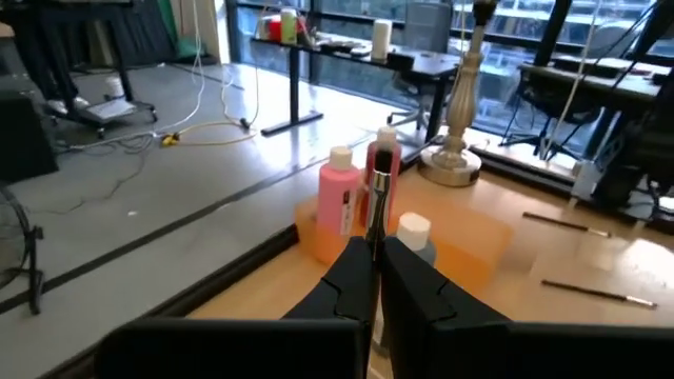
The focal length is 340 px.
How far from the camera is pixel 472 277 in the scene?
0.47 meters

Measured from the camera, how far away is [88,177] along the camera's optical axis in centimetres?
214.4

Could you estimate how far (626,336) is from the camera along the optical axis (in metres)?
0.04

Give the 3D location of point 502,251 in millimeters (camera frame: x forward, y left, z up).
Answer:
(527, -252, -90)

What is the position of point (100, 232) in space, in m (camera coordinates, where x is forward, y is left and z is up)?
(1.728, 1.225, -0.200)

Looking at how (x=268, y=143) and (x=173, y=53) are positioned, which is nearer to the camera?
(x=268, y=143)

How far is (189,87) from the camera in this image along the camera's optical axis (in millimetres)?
3856

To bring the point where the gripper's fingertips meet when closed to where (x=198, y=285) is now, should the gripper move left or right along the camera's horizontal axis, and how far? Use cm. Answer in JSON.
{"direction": "left", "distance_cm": 17.8}

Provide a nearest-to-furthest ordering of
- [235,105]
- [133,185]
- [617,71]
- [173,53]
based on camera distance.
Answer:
[617,71]
[133,185]
[235,105]
[173,53]

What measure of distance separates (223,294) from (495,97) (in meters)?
3.54

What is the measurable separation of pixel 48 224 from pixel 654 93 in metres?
2.52

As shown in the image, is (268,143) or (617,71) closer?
(617,71)

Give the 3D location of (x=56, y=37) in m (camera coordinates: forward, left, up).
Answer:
(2.459, 2.067, 1.134)

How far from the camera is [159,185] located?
213.0cm

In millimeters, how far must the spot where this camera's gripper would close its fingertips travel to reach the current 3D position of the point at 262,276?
365

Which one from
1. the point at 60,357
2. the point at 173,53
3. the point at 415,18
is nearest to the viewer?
the point at 60,357

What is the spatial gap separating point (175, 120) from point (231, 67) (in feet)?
6.66

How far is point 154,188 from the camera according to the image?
6.900ft

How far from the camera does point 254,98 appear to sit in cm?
373.4

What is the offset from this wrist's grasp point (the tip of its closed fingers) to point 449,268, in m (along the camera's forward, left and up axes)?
(0.375, -0.145, -0.089)

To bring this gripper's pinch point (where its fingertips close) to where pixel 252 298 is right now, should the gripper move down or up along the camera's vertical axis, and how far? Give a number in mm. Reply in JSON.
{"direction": "down", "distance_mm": 109}

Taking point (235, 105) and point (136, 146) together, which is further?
point (235, 105)

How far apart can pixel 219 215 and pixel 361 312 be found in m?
1.99

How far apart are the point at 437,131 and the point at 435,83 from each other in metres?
0.33

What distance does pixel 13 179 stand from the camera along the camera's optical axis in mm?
2016

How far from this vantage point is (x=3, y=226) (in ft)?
4.30

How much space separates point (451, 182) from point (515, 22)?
3.12 meters
